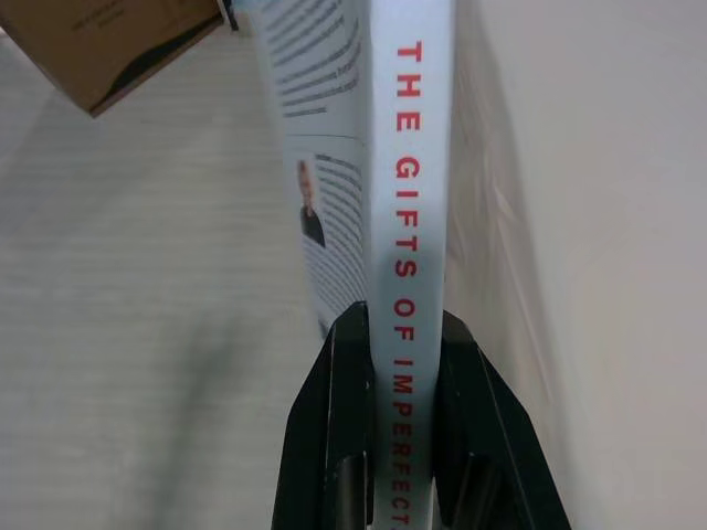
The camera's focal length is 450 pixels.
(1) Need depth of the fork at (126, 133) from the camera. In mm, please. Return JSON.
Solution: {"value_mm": null}
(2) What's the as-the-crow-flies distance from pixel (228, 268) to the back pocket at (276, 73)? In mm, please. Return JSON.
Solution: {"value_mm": null}
(3) Camera distance of the white book at (410, 167)? In mm, please. Return JSON.
Solution: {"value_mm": 66}
